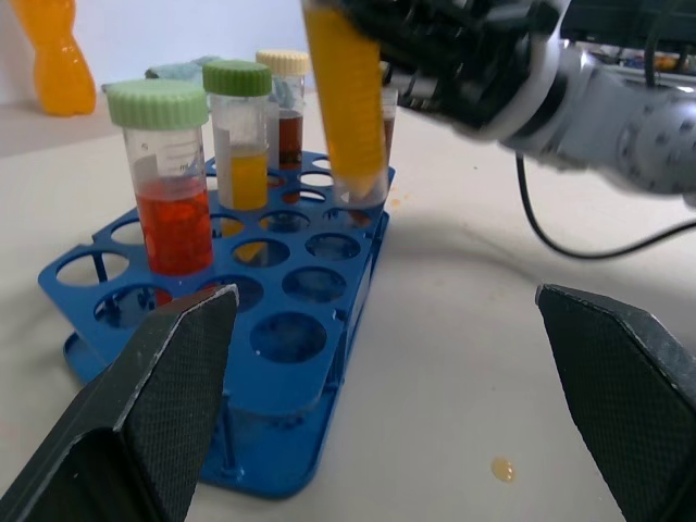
Give me the range from the camera to the spot at pixel (583, 406).
Options: 3.3 in | 4.9 in | 7.4 in
3.3 in
distance from camera to the spot at pixel (282, 100)?
Options: 21.3 in | 5.7 in | 41.2 in | 11.0 in
11.0 in
Would you say the spot at pixel (447, 501) lies more than 11 in from where the camera is?
Options: No | Yes
No
Which lies at a shorter distance from the camera: the spot at pixel (349, 235) or the spot at pixel (342, 54)?
Options: the spot at pixel (342, 54) | the spot at pixel (349, 235)
the spot at pixel (342, 54)
What is the depth value of the spot at pixel (596, 128)?
Options: 21.5 in | 14.0 in | 32.9 in | 9.2 in
9.2 in
